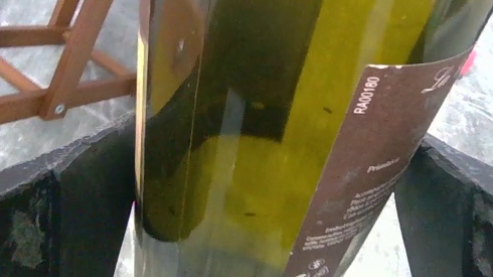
Which vertical line of a 3x3 composition grid lies closer to the label at [400, 92]: right or left?
Right.
Suppose a fan blew on the label at [400, 92] from the side that faces away from the centre of the picture. Which way would it get pushed, left or right?
Left.
